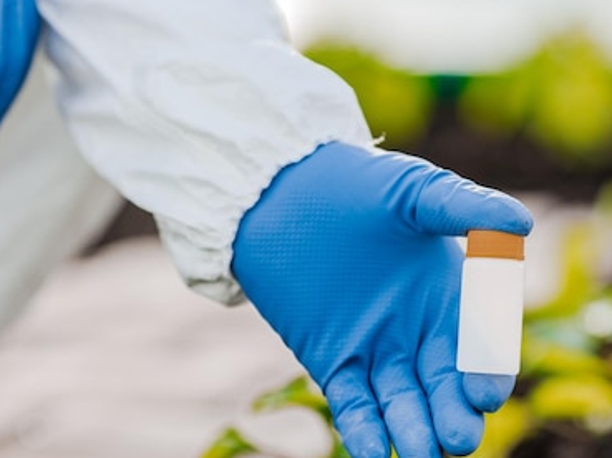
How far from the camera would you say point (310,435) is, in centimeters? 174.7 centimeters.
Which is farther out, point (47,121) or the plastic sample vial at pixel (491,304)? Point (47,121).
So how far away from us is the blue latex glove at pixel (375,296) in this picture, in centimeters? 118.9 centimeters.
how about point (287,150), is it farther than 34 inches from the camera Yes.
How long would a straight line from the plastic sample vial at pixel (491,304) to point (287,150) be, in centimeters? 14.8 centimeters.
